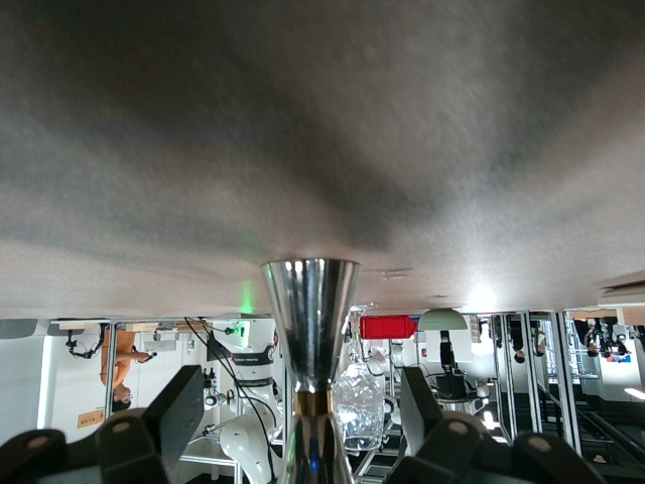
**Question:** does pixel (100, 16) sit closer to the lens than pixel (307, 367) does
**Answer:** Yep

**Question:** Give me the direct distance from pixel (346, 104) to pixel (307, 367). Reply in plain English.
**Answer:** It's about 4.7 inches.

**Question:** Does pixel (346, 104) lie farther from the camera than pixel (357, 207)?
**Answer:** Nope

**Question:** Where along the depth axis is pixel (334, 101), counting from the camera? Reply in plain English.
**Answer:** About 1.7 inches.

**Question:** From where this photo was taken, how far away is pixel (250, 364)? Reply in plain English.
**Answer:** 45.6 inches, roughly.

